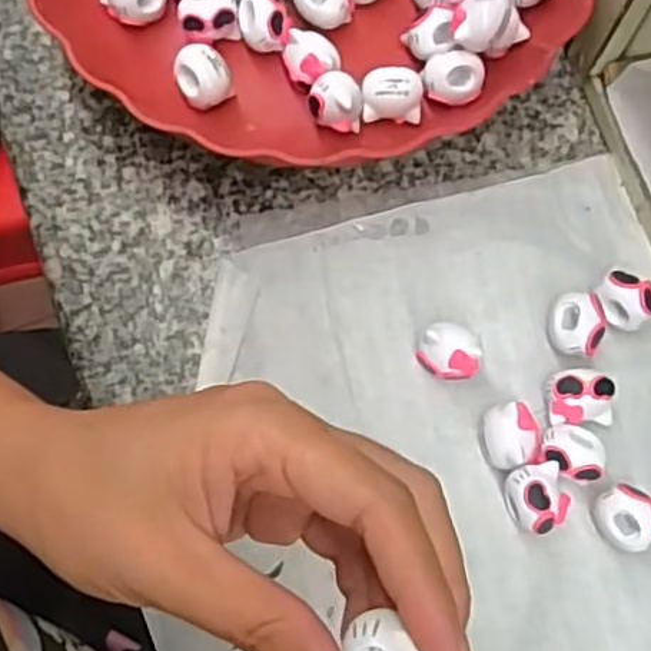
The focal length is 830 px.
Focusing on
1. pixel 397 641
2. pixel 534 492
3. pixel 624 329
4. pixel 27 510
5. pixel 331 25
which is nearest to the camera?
pixel 397 641

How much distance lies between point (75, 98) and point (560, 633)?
0.30 meters

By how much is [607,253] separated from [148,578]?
0.808 feet

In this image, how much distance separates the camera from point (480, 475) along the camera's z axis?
0.33 meters

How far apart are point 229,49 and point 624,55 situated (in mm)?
169

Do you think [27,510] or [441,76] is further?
[441,76]

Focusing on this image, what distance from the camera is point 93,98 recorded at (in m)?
0.38

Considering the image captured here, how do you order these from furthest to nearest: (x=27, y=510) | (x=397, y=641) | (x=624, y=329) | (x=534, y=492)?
(x=624, y=329)
(x=534, y=492)
(x=27, y=510)
(x=397, y=641)

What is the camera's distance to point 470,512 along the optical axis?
12.78 inches

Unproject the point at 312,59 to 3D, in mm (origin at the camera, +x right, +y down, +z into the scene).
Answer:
(-5, -112, 356)

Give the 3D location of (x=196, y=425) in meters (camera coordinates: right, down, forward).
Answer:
(-0.029, 0.023, 0.189)

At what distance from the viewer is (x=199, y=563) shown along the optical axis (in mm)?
186

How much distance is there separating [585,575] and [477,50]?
8.61 inches

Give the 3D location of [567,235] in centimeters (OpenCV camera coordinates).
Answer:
(10.3, -3.8, 35.4)

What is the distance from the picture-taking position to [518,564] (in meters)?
0.32

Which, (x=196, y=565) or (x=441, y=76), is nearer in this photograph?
(x=196, y=565)

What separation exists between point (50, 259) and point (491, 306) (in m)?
0.19

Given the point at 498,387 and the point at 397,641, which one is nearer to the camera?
the point at 397,641

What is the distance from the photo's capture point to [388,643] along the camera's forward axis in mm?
176

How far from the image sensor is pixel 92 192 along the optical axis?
1.201ft

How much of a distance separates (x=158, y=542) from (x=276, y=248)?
7.37 inches

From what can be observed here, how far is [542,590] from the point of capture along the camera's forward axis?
1.035 ft

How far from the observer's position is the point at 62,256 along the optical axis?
358 millimetres
